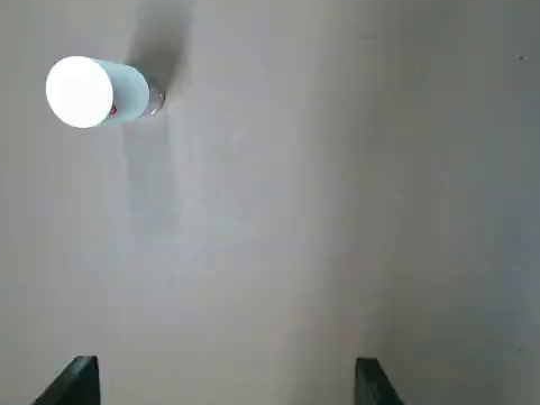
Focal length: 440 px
The left/right gap between the gripper fingers and the oil pot at (97, 92) measures 130 millimeters left.
Moving straight along its axis, the tool tip reaches the level of the oil pot at (97, 92) after 232 millimeters.
As shown by the wrist cam, the gripper reaches the oil pot at (97, 92) in aim by moving up.
